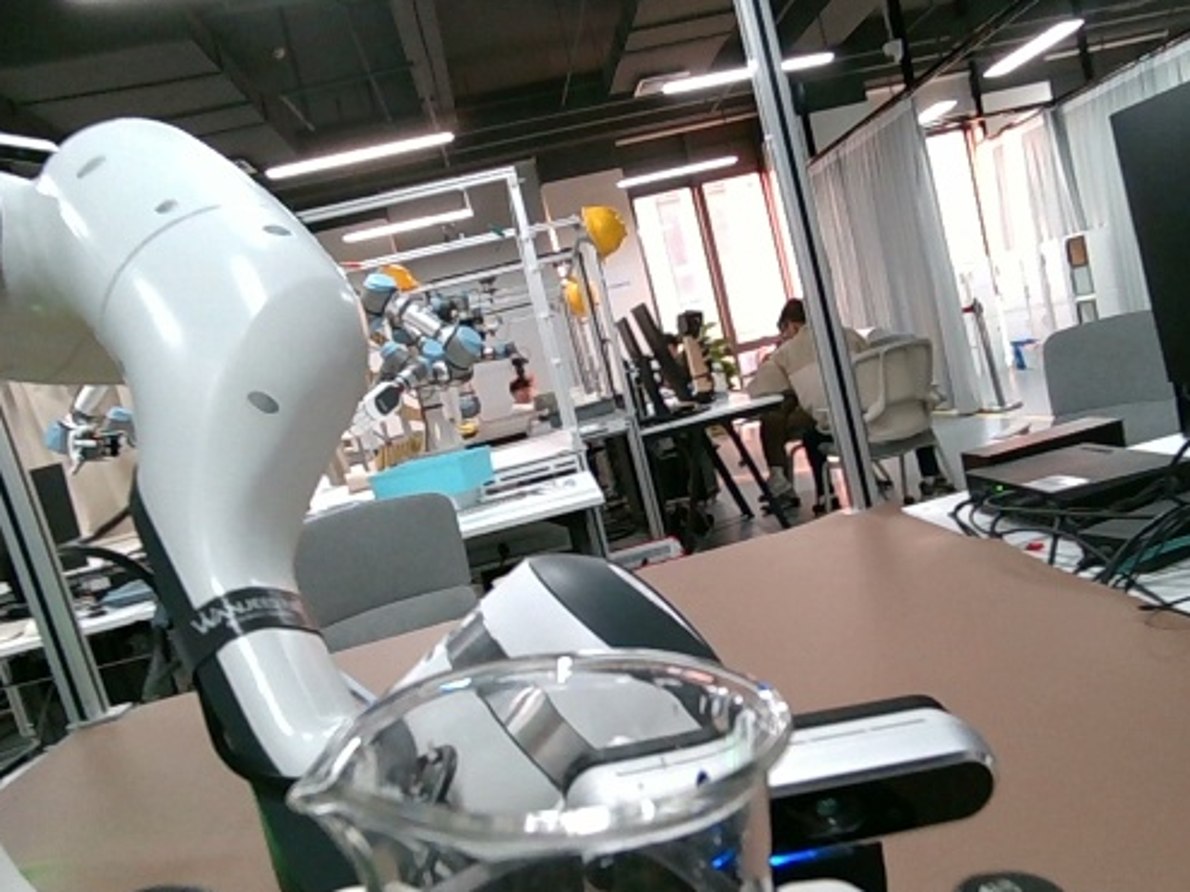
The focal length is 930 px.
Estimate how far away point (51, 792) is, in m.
1.011
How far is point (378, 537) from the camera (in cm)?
221.0
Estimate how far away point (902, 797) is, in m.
0.194
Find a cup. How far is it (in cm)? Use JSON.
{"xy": [549, 821], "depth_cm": 9.7}
